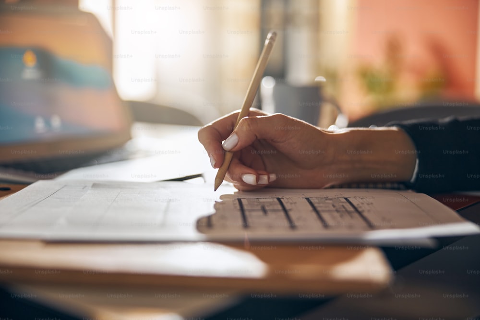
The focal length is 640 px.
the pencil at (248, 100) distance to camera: 62.9 cm
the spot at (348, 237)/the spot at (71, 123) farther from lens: the spot at (71, 123)
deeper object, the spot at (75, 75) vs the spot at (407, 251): the spot at (75, 75)
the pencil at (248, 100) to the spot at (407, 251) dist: 22.0 cm
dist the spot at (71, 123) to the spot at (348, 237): 51.1 cm
